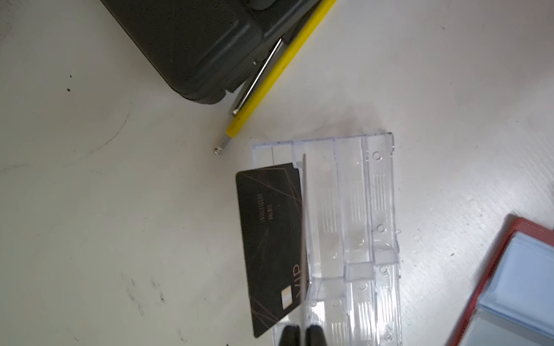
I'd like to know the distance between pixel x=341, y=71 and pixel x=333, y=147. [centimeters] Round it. 6 cm
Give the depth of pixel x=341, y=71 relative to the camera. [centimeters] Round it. 24 cm
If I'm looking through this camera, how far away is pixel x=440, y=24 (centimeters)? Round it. 23 cm
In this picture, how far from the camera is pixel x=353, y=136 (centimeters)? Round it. 24 cm
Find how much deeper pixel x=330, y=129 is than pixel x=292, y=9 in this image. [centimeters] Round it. 4 cm
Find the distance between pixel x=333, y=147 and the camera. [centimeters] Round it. 24 cm
